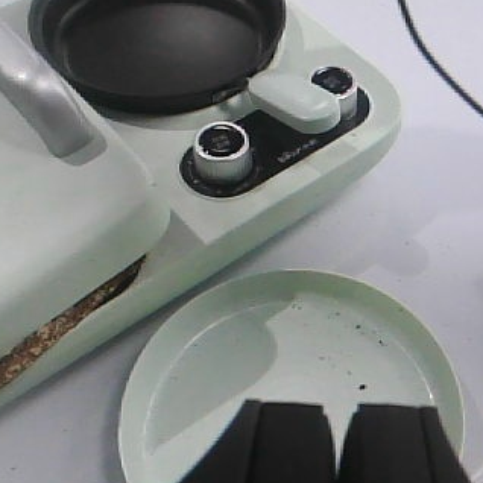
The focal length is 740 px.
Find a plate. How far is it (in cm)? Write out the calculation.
Position in the image: (321, 337)
Edges: (121, 407), (439, 346)
Span in pixels = sqrt((439 - 121)^2 + (407 - 346)^2) = 324 px
True span: about 18.0 cm
Distance from the camera = focal length * true span / span in pixels = 740 * 18.0 / 324 = 41.1 cm
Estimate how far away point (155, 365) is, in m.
0.42
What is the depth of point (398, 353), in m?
0.44
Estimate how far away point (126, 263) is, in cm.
37.7
